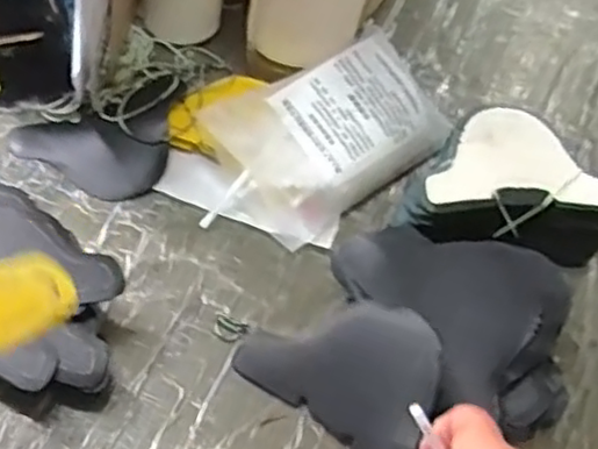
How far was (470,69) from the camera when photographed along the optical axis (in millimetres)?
646

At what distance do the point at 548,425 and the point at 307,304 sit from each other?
0.163 metres

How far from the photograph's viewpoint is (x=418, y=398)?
425 millimetres

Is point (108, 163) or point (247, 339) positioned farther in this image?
point (108, 163)

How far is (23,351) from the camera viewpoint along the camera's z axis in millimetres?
395

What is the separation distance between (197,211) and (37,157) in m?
0.127

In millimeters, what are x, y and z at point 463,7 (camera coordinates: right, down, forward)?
(134, -181, 693)

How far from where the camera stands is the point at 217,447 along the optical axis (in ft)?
1.383

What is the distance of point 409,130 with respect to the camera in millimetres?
560

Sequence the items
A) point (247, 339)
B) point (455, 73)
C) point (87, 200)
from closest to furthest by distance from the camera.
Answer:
point (247, 339) → point (87, 200) → point (455, 73)

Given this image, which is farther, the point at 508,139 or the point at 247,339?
the point at 508,139

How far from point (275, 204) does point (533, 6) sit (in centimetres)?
33.1

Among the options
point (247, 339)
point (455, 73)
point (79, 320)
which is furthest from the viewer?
point (455, 73)

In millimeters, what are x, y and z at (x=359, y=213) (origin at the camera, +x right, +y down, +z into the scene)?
(40, -6, 546)

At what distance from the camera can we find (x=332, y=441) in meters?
0.438

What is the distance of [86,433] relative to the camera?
1.344 ft

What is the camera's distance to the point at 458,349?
0.454m

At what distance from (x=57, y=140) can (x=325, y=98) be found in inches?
7.75

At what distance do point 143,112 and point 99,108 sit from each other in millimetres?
37

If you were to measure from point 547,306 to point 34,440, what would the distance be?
0.314 meters

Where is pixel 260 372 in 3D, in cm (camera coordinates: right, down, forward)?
(-2.5, 9.2, 45.4)

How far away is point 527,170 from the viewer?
0.526 meters

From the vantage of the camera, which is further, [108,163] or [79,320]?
[108,163]
